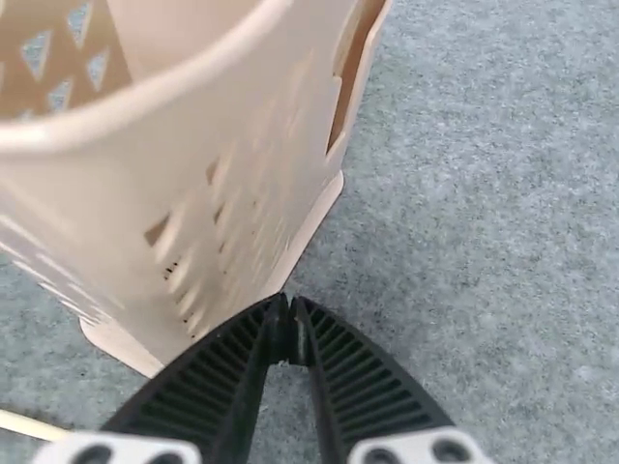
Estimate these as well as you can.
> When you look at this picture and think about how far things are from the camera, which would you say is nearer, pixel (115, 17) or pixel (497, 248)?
pixel (115, 17)
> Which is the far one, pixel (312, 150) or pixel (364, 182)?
pixel (364, 182)
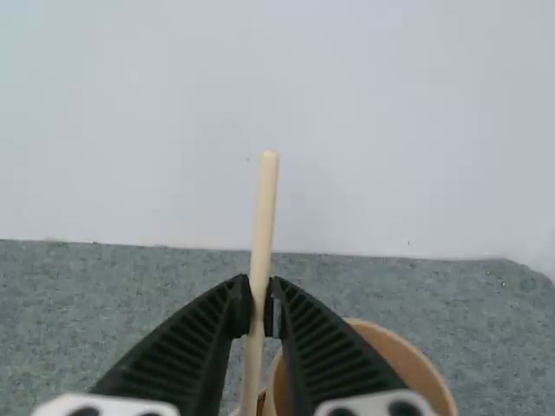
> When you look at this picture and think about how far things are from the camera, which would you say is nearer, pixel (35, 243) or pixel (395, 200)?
pixel (35, 243)
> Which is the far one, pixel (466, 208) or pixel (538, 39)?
pixel (466, 208)
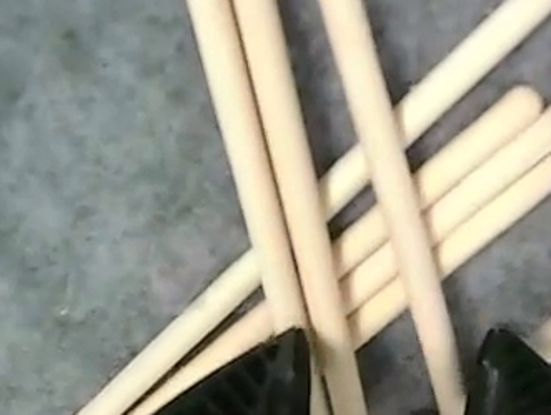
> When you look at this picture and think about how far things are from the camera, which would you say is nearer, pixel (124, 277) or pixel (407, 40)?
pixel (407, 40)
